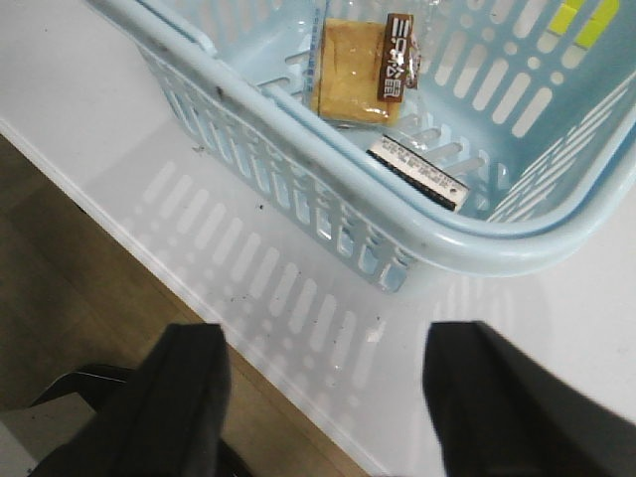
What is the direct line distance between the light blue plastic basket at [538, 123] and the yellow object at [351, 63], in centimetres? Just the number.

15

